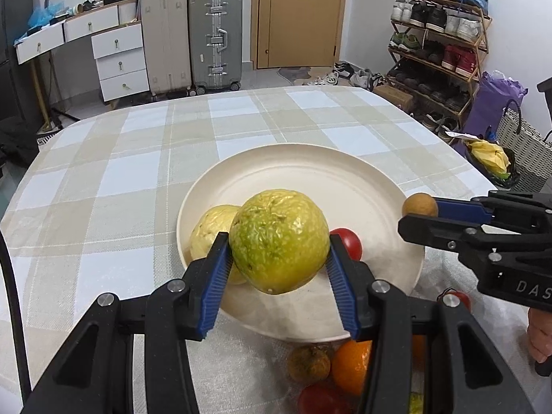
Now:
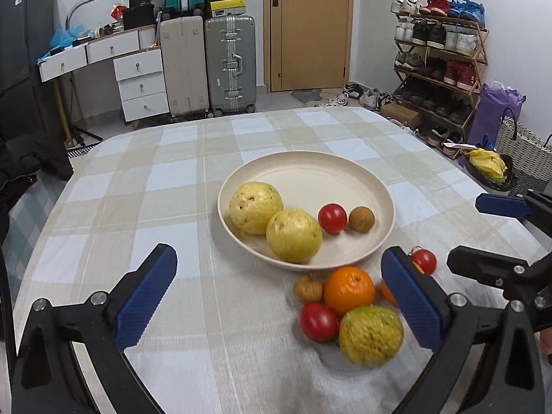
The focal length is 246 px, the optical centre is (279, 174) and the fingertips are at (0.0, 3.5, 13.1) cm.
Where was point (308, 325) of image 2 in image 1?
out of view
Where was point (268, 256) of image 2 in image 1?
[248, 322]
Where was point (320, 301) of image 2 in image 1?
[327, 380]
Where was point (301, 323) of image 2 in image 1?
[301, 410]
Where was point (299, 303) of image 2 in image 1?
[299, 384]
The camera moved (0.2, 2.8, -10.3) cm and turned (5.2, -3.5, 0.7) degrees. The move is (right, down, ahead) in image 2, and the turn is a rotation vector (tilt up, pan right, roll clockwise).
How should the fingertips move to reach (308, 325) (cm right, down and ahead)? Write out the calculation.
Same point in image 1: out of view, so can't triangulate
Depth by eye ≈ 18.5 cm
Right of the camera ≈ 2.6 cm
Down from the camera ≈ 13.2 cm
Offset = (right, down, depth) - fingertips = (2.6, 13.2, 18.5) - (0.0, 3.5, 13.1) = (2.6, 9.7, 5.4) cm
Between the fingers? no
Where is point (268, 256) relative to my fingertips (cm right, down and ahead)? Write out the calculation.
Same point in image 1: (248, 322)
Lens distortion: too large to triangulate
Depth by eye ≈ 26.7 cm
Right of the camera ≈ -1.3 cm
Down from the camera ≈ 9.2 cm
Offset = (right, down, depth) - fingertips = (-1.3, 9.2, 26.7) - (0.0, 3.5, 13.1) = (-1.3, 5.7, 13.6) cm
Between the fingers? no
